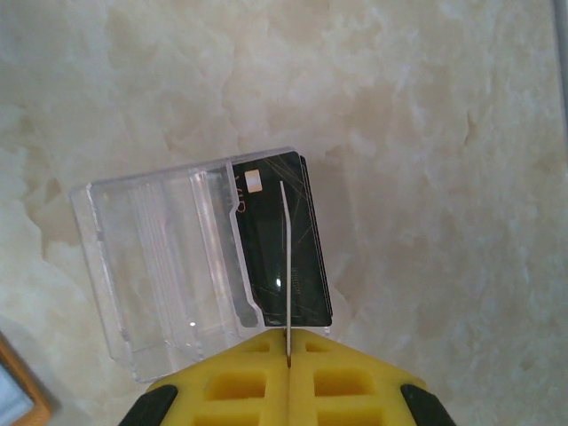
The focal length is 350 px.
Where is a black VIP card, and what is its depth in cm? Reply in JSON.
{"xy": [261, 221], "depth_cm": 18.1}
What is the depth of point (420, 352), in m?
0.28
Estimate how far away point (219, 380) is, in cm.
7.0
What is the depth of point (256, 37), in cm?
23.0
